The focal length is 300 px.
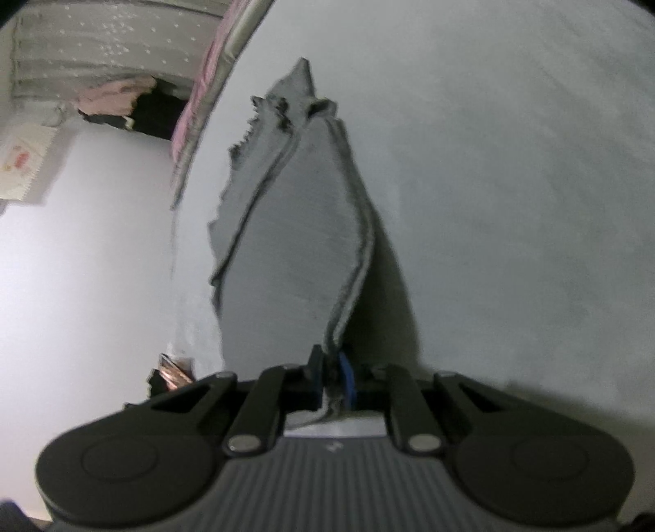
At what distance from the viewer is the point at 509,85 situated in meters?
0.115

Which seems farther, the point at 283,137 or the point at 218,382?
the point at 283,137

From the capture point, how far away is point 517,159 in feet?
0.386

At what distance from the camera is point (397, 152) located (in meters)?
0.188

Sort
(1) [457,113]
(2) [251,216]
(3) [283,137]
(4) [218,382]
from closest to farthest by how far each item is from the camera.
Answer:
(4) [218,382] → (1) [457,113] → (3) [283,137] → (2) [251,216]

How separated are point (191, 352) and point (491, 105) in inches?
31.77

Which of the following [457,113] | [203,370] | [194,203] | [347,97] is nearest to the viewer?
[457,113]

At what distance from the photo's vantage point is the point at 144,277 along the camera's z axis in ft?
5.955

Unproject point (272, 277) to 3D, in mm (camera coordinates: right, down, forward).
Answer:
(-59, -4, 288)

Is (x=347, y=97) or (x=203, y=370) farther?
(x=203, y=370)

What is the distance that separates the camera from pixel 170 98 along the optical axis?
6.535ft

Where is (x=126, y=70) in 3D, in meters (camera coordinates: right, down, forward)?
(-1.743, -1.779, 1.630)

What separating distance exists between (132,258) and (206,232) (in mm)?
1575

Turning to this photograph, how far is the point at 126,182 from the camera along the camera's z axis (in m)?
1.913

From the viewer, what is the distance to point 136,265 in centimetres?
180.2

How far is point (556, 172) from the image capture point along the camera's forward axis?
10.1 cm

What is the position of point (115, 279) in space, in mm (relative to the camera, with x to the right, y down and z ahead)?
(-1484, -21, 1689)

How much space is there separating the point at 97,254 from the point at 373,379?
2292 mm

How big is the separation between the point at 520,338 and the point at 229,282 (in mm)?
392

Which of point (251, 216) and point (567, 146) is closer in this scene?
point (567, 146)

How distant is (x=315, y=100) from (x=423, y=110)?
142mm

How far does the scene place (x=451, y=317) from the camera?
0.148 m

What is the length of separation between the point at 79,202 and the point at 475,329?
8.471ft
